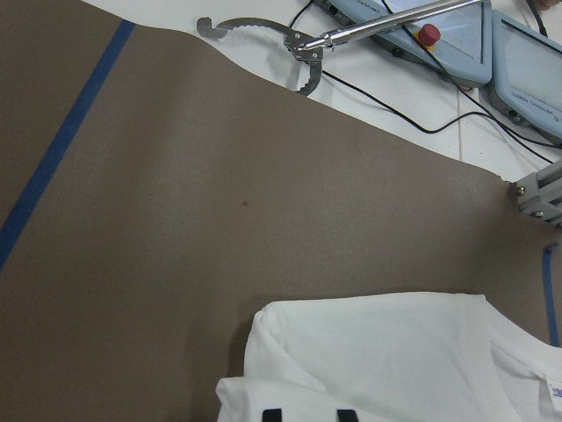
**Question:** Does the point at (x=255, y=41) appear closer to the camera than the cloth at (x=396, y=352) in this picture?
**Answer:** no

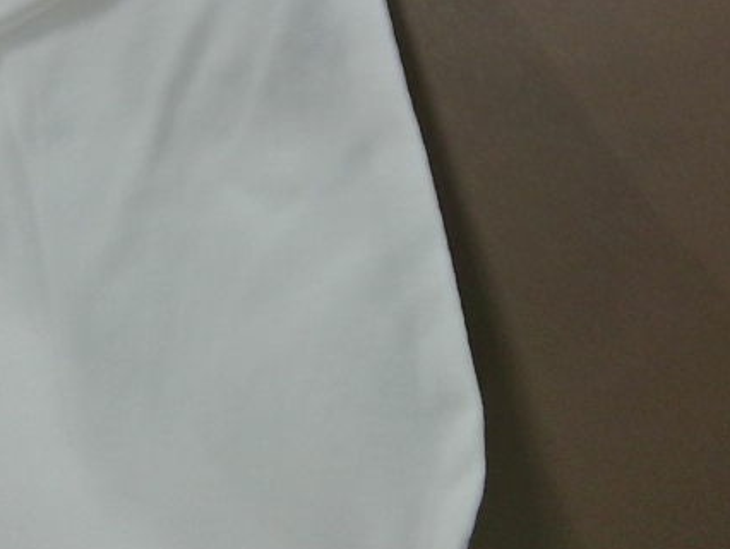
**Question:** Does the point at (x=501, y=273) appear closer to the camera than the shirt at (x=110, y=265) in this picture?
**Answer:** yes

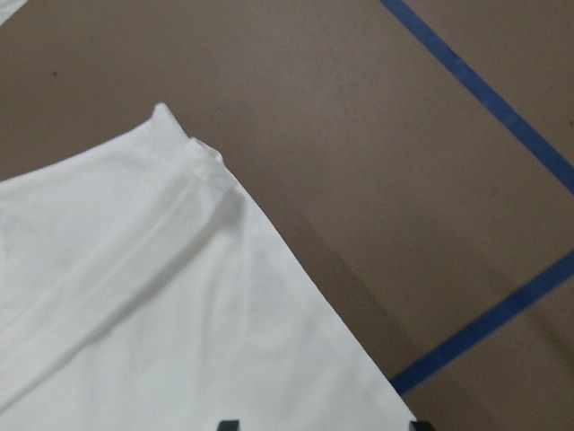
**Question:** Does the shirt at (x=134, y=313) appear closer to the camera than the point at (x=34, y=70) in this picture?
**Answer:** yes

